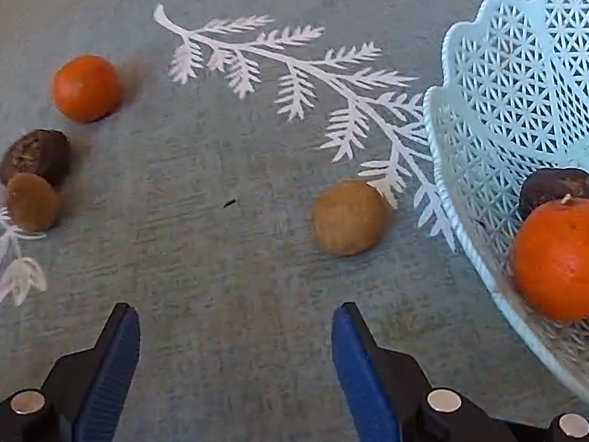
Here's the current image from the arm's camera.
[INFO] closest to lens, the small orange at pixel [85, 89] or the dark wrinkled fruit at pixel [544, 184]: The dark wrinkled fruit.
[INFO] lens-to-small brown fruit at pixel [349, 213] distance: 16 cm.
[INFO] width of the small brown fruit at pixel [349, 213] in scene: 3 cm.
